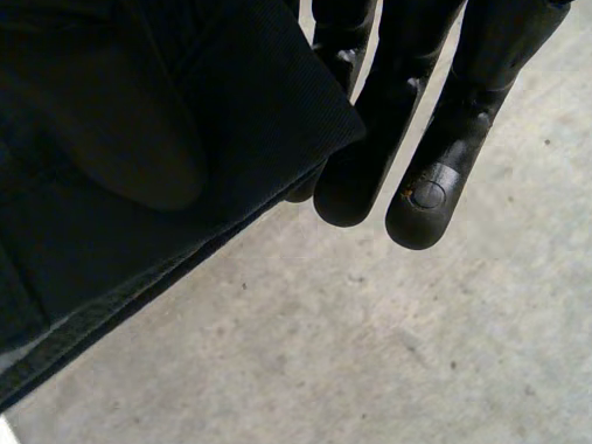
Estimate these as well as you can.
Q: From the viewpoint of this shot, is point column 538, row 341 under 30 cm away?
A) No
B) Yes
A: A) No
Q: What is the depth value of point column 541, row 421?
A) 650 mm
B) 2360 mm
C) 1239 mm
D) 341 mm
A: A) 650 mm
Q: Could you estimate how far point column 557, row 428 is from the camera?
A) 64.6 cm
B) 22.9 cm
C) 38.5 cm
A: A) 64.6 cm
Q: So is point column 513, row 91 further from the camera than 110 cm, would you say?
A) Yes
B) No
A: B) No
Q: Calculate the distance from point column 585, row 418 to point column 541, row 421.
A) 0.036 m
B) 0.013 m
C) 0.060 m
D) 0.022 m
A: C) 0.060 m
